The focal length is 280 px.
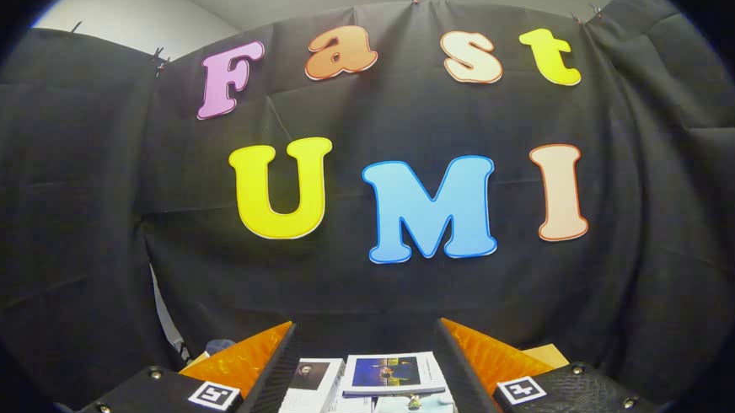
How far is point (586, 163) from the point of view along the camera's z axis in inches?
25.62

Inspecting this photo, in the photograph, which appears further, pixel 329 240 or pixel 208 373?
pixel 329 240

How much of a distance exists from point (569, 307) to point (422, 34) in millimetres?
1142

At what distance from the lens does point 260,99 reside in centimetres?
85.9

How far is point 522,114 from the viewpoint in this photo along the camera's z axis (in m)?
0.697

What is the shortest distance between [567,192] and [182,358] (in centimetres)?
180.7

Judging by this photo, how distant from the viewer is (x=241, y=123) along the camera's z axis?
868 millimetres

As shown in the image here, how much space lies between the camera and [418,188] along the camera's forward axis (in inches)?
29.82

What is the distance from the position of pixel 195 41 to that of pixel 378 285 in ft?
7.359

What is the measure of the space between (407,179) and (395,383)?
60.6 centimetres

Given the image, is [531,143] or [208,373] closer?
[208,373]

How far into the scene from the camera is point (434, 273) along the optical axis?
0.748m

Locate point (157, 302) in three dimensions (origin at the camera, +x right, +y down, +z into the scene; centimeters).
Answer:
(-101.6, 51.5, 97.1)

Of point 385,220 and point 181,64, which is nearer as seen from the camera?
point 385,220

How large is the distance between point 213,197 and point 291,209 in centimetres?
32.1

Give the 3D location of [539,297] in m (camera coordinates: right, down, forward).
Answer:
(0.530, 0.311, 0.685)

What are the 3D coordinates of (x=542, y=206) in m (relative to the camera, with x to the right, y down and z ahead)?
(0.507, -0.004, 0.690)

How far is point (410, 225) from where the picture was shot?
0.760 meters

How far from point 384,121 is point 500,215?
45.2 centimetres

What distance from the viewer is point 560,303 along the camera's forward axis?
2.199 feet

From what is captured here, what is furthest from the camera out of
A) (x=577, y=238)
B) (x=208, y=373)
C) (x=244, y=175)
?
(x=244, y=175)

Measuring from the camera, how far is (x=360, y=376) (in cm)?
53.9

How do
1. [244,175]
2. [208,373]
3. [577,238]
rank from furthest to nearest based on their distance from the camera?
[244,175] → [577,238] → [208,373]
